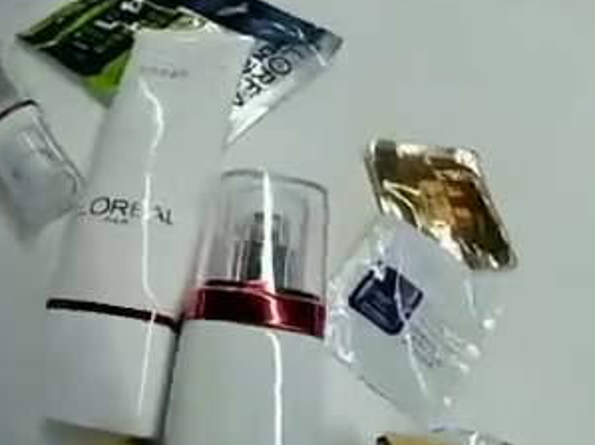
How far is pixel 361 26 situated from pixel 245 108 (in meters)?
0.11

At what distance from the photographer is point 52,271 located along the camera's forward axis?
0.14m

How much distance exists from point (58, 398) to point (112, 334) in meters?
0.03

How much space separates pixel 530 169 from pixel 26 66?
0.29m

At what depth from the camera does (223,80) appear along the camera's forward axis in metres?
0.18

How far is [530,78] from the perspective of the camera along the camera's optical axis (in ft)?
0.87

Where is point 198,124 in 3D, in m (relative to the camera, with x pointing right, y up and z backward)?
(-0.038, 0.039, -0.158)

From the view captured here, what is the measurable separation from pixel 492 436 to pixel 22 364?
7.05 inches

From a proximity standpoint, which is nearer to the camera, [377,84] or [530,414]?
[530,414]

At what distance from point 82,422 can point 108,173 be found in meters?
0.08

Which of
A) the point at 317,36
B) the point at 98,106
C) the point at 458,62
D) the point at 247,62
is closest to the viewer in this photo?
the point at 98,106

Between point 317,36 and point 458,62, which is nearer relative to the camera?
point 317,36

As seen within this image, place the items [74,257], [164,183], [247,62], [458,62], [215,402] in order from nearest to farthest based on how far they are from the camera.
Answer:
[215,402] → [74,257] → [164,183] → [247,62] → [458,62]

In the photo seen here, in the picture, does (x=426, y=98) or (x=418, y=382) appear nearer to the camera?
(x=418, y=382)

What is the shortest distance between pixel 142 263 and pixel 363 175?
0.349 ft

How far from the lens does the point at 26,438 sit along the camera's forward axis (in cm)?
10.7

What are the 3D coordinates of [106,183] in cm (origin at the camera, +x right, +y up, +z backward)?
(-6.3, 1.4, -12.9)

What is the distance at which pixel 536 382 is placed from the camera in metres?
0.15

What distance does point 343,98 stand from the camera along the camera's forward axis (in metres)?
0.21

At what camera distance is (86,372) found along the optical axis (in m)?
0.10

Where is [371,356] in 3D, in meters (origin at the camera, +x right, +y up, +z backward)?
(0.027, -0.048, -0.144)

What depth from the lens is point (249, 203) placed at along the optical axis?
5.08 inches

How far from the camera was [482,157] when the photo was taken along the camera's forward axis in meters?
0.21
